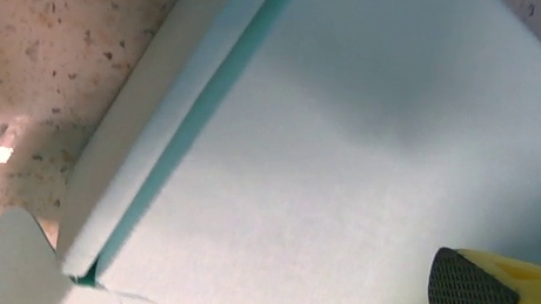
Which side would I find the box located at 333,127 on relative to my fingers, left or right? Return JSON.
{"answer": "right"}
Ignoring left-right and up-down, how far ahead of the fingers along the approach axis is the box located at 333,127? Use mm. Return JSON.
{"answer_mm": 24}
